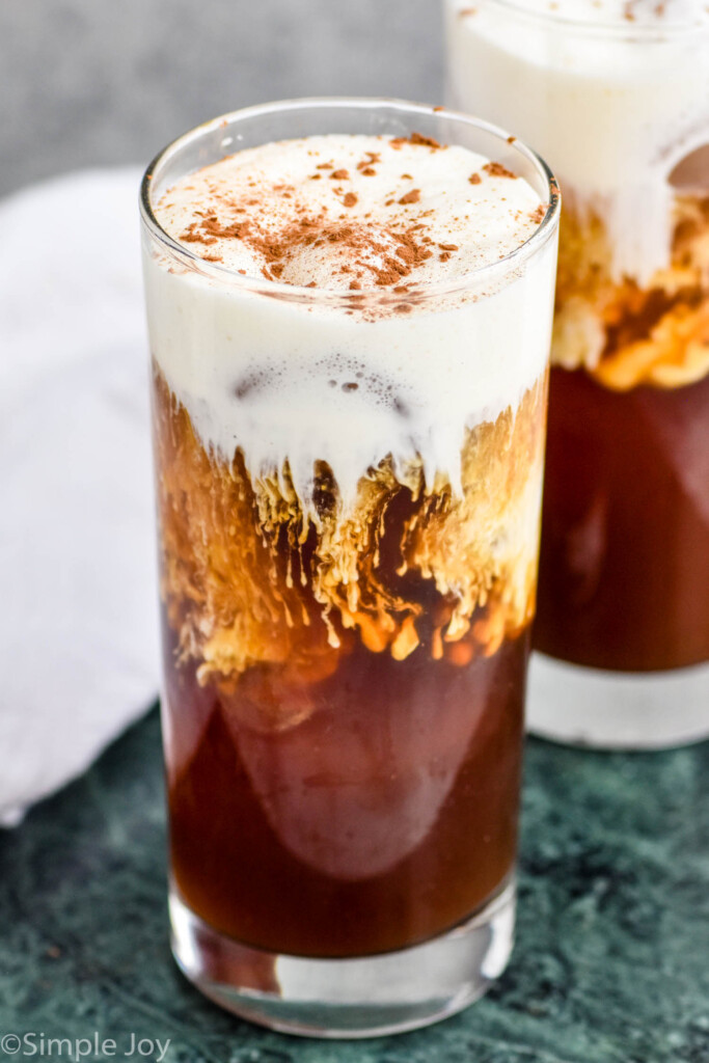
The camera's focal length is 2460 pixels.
- Hey, how wide's the cream foam top at [349, 349] (inches)?
- 2.6 in.
- Depth check: which is nearer the camera, the glass base at [349, 980] or the cream foam top at [349, 349]?
- The cream foam top.
- Looking at this picture, how long is the clear glass rim at [360, 295] (inches)?
- 2.6 in.
- Estimate depth: the clear glass rim at [360, 295]. Use inches.
- 15.1 in.
- What's the camera's distance to the layered drink at [349, 543] (inches)?
- 15.9 in.
